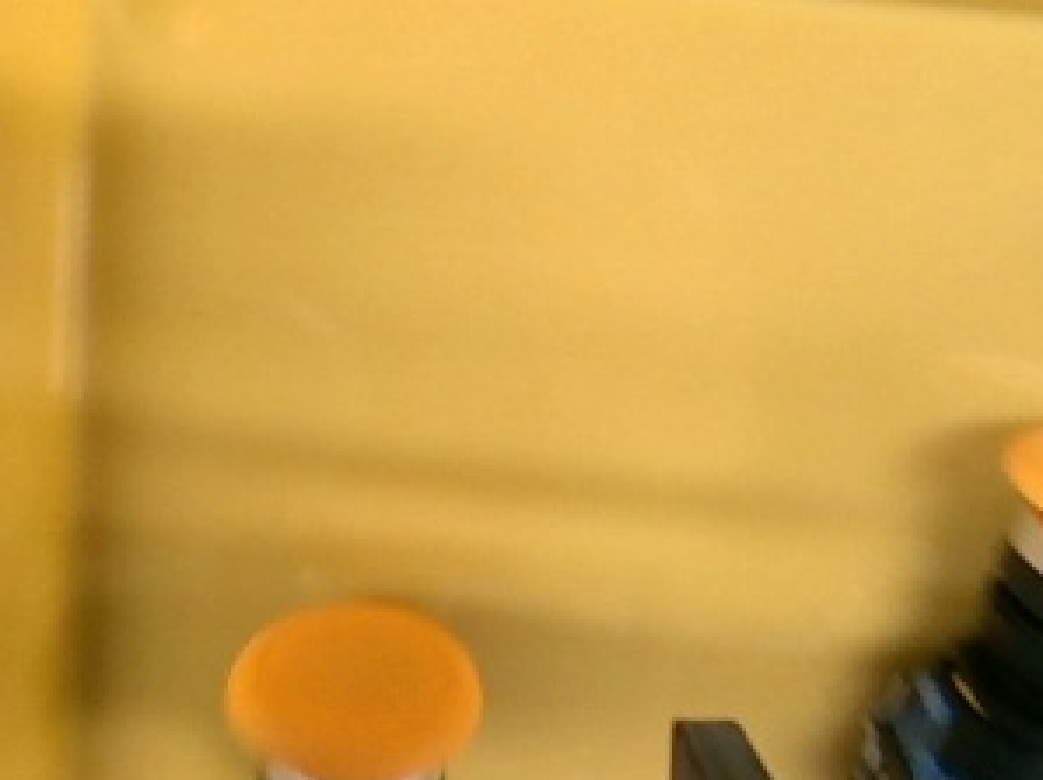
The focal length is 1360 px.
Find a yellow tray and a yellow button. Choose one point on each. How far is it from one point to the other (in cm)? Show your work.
Yellow tray: at (554, 215), depth ≈ 20.8 cm
Yellow button: at (351, 690), depth ≈ 20.7 cm
Gap across the image ≈ 7.9 cm
Depth gap = 20.8 − 20.7 = 0.1 cm
Total distance = √(gap across the image² + depth gap²) = √(7.9² + 0.1²) = 7.9 cm
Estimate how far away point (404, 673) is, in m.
0.210
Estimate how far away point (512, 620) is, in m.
0.229
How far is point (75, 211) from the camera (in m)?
0.213
